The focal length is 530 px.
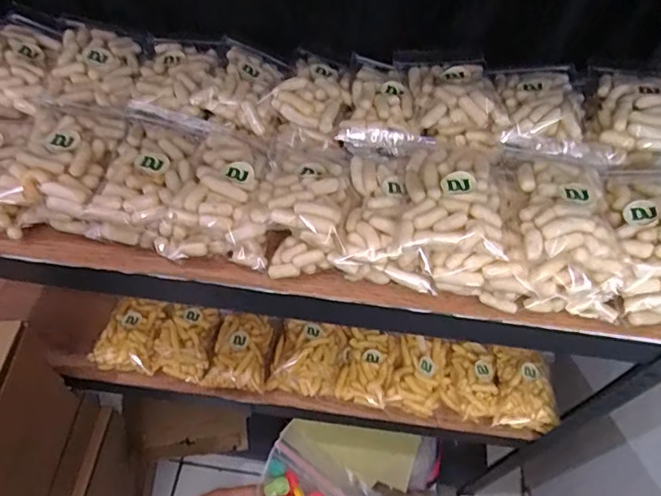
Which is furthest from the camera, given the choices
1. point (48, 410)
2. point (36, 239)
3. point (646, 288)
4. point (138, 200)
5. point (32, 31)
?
point (48, 410)

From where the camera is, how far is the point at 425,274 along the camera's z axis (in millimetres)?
467

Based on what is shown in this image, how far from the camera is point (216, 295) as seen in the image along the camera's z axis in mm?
508

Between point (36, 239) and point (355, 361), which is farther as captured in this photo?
point (355, 361)

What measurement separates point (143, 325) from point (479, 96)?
59.3 cm

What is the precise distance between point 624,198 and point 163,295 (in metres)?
0.425

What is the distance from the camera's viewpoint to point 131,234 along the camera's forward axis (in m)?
0.478

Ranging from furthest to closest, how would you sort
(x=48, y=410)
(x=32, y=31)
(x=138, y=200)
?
(x=48, y=410) → (x=32, y=31) → (x=138, y=200)

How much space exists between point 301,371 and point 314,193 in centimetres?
38.1

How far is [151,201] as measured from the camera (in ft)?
1.499

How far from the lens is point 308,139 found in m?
0.560

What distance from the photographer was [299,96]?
0.537 m

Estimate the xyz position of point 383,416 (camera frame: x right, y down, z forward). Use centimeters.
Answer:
(8.1, 25.4, 79.7)

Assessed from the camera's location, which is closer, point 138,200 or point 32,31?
point 138,200

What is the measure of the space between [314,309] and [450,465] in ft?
2.794

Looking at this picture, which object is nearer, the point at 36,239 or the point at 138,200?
the point at 138,200

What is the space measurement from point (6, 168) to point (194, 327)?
0.391 meters

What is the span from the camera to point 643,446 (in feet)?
2.447

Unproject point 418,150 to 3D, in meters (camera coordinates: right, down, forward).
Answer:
(0.081, -0.090, 0.485)

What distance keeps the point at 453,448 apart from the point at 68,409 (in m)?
0.788

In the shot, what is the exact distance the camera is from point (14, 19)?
594mm

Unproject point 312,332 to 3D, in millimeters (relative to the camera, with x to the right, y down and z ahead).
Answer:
(-26, 125, 784)

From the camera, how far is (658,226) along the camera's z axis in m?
0.424
